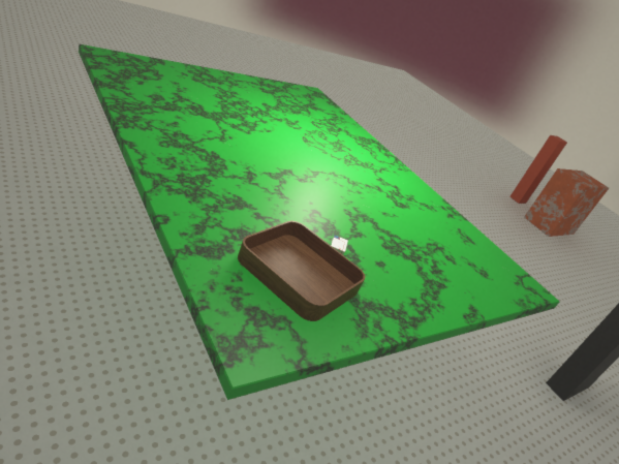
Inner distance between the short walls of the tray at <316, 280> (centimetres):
21.1
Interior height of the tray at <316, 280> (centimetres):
3.8
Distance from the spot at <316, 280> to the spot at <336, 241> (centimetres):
15.4
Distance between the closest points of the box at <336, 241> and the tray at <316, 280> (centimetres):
3.7
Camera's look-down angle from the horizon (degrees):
32
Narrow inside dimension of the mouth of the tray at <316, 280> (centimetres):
17.6
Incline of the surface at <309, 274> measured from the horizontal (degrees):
0
